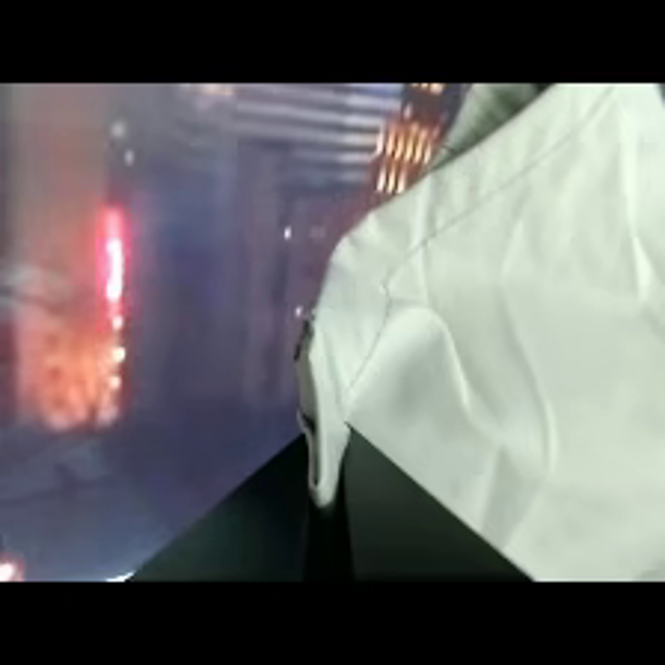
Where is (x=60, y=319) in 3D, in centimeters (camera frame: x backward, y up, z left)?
(-15.5, 0.5, 5.4)

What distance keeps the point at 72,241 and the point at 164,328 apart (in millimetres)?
30

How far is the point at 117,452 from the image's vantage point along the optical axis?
172 millimetres

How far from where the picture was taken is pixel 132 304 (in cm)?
16.3

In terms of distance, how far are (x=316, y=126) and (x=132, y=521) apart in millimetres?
109

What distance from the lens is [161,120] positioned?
15.5 cm

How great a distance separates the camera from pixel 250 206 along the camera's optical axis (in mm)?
174

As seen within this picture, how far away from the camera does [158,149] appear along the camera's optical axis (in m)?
0.157

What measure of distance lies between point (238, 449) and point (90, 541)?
0.143 feet

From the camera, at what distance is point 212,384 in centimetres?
18.2

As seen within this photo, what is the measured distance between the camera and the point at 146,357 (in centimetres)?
16.9

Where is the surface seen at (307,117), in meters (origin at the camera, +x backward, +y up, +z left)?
(-0.176, 0.056, 0.001)

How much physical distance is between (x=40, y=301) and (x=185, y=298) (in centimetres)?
3.4

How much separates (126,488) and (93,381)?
0.030 meters

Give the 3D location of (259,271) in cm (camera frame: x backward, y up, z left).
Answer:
(-18.1, 1.8, 1.3)

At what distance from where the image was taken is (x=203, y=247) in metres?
0.170

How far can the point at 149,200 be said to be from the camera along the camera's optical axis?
0.521 feet
